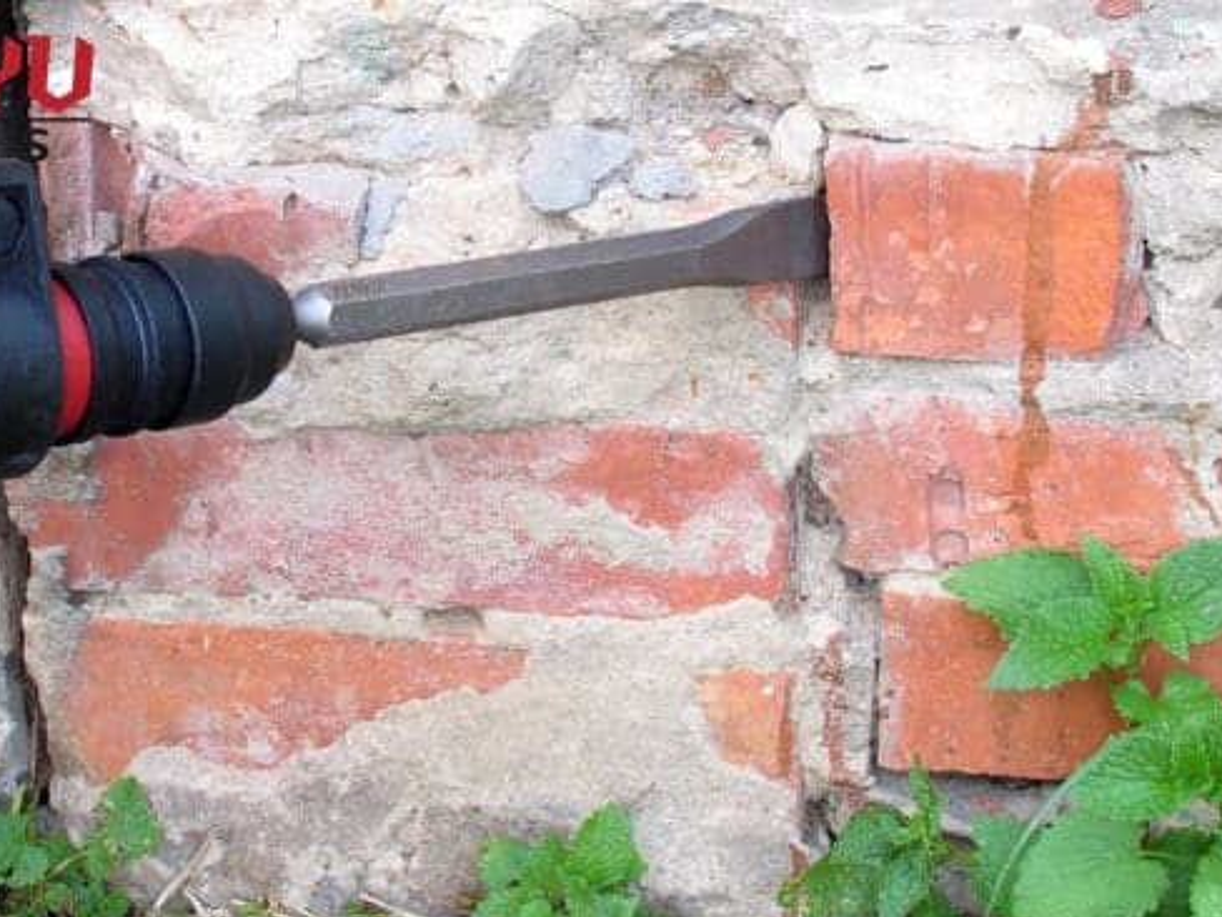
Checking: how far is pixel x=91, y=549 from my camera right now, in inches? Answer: 45.4 inches
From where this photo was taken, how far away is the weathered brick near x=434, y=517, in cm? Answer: 112.1 centimetres
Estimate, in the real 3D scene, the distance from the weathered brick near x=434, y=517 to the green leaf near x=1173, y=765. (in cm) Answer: 25.8 centimetres
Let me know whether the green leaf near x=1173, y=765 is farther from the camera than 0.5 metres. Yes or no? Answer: yes
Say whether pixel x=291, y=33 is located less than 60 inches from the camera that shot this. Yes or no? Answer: yes
